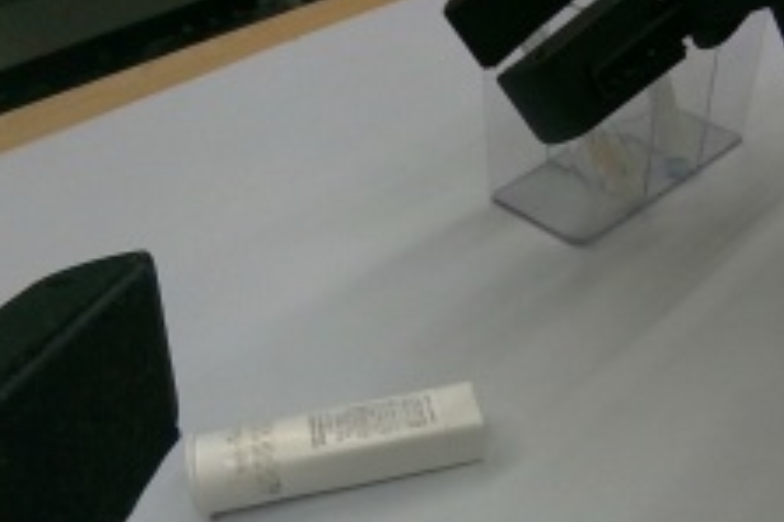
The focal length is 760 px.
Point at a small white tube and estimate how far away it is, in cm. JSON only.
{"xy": [411, 432], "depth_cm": 23.0}
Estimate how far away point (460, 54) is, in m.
0.48
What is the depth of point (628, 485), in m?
0.23
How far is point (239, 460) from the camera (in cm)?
22.3
